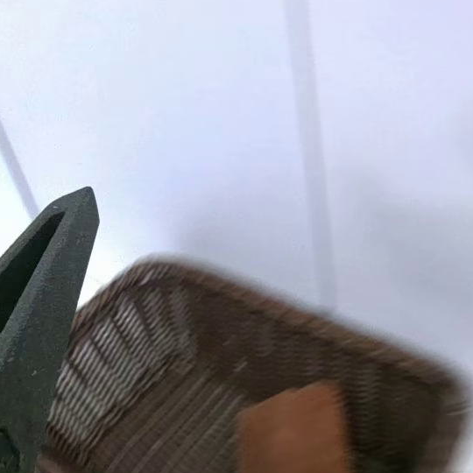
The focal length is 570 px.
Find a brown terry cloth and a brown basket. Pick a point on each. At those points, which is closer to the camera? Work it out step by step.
Brown terry cloth: pixel (295, 461), depth ~ 35.9 cm
Brown basket: pixel (194, 347), depth ~ 51.8 cm
Depths: 35.9 < 51.8
Answer: brown terry cloth
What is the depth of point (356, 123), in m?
0.318
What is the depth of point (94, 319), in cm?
47.5
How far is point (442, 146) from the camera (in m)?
0.290
